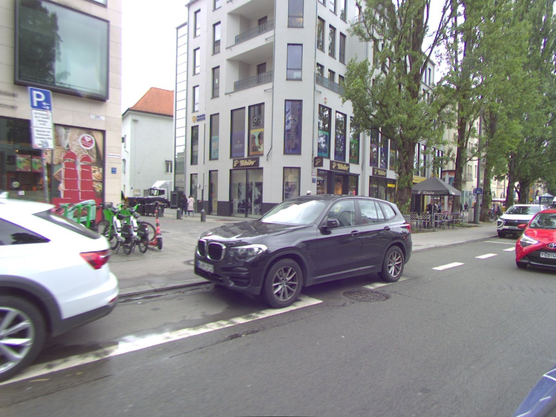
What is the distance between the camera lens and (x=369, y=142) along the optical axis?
93.1 feet

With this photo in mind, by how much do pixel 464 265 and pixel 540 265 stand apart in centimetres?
157

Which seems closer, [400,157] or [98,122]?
[98,122]

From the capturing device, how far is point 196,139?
108 feet

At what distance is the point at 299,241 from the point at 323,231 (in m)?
0.65

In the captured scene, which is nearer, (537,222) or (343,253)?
(343,253)

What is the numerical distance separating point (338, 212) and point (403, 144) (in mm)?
11483

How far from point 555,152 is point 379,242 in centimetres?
4320

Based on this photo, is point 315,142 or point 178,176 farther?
point 178,176

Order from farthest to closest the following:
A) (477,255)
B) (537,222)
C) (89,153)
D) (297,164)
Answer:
(297,164) → (89,153) → (477,255) → (537,222)

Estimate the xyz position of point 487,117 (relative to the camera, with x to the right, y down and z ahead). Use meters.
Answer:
(17.10, -7.15, 28.13)

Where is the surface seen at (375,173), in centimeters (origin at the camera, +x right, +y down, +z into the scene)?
(826, -287, 2926)

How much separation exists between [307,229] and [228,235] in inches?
47.8

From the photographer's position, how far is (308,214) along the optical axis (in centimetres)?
750

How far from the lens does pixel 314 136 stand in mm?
22827

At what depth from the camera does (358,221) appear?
6296 millimetres

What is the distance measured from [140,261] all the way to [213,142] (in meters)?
20.8

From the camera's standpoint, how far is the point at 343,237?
5.77 metres

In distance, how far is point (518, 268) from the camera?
328 inches

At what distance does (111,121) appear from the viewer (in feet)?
48.3

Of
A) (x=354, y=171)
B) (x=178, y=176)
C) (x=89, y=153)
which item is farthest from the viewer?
(x=178, y=176)

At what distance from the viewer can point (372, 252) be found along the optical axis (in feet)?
20.8

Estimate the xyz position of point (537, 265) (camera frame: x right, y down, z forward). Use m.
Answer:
(6.09, 1.29, 8.12)
